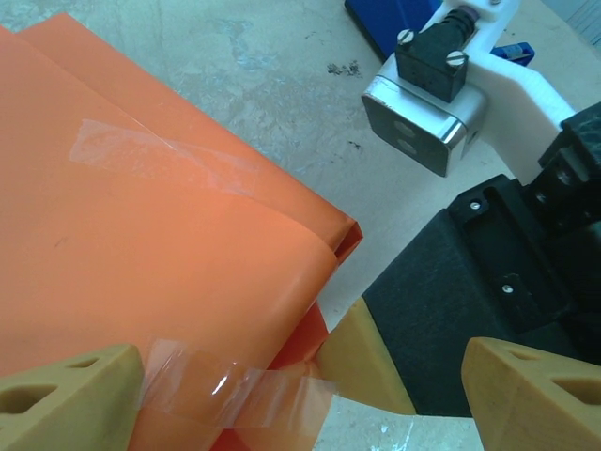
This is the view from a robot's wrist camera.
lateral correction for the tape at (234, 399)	2.0 cm left
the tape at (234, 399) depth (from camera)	11.0 cm
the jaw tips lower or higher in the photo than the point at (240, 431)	higher
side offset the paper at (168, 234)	4.4 cm left
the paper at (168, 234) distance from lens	12.3 cm
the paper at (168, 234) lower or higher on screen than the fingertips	higher
